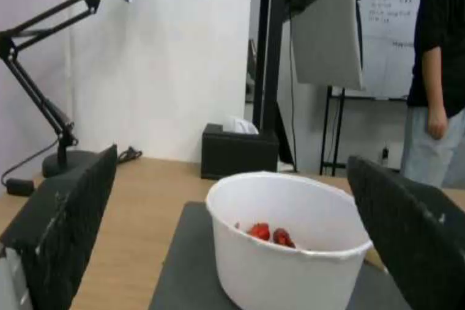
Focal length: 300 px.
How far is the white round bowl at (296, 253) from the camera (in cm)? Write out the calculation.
True span ~ 18.4 cm
Endpoints: (213, 224), (357, 275)
Span in the image = sqrt((357 - 213)**2 + (275 - 224)**2) = 153 px
Distance = focal length * true span / span in the image = 300 * 18.4 / 153 = 36.1 cm
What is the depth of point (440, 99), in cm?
154.6
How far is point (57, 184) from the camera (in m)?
0.097
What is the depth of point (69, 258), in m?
0.091
